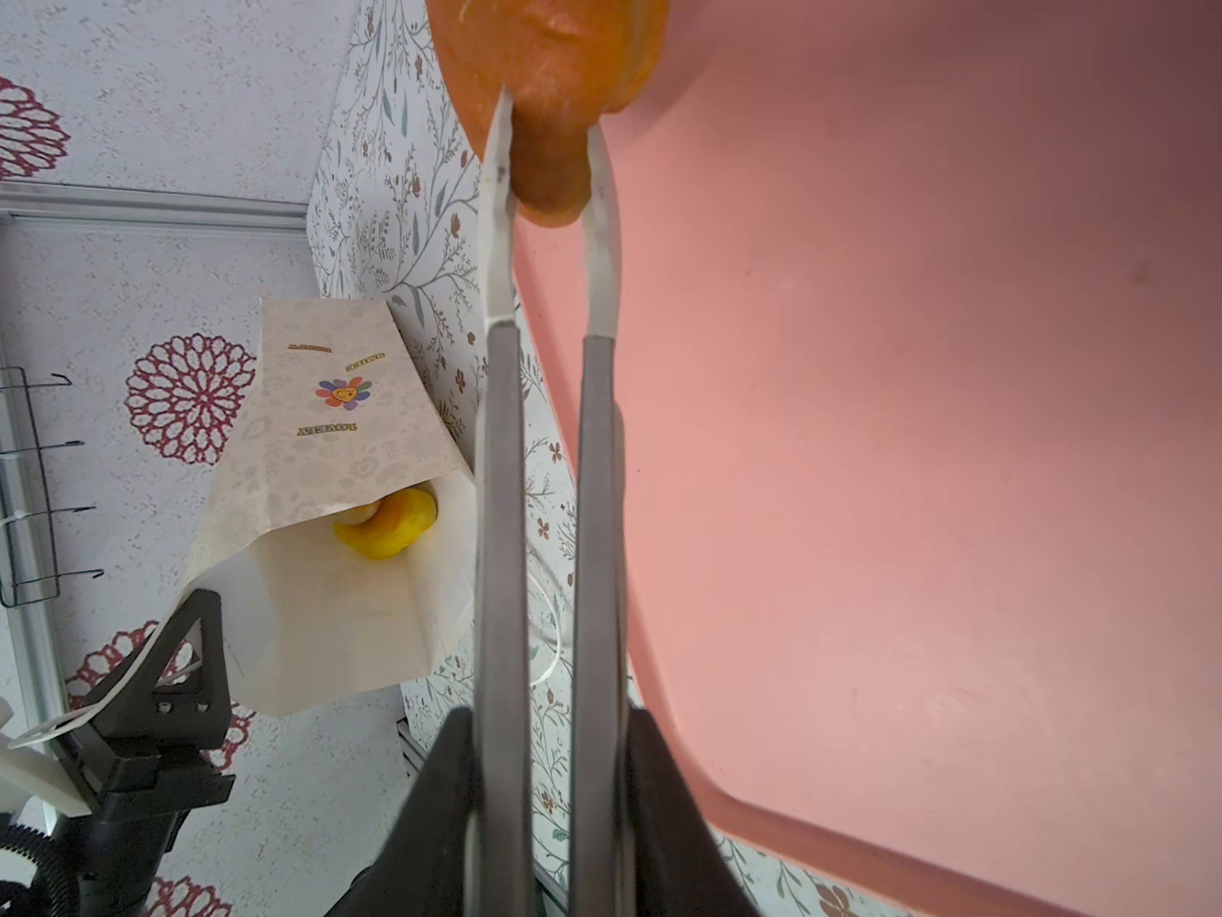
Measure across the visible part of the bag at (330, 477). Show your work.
Actual span ~ 31.5 cm
Edges: (325, 701), (335, 300)
Span in pixels = sqrt((335 - 325)**2 + (701 - 300)**2) = 401 px
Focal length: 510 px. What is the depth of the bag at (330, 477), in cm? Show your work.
Depth = focal length * actual span / span in pixels = 510 * 31.5 / 401 = 40.1 cm
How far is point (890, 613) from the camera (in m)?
0.163
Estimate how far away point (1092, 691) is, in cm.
12.7
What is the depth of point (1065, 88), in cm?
11.3
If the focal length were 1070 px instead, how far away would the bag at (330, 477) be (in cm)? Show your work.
Depth = focal length * actual span / span in pixels = 1070 * 31.5 / 401 = 84.1 cm
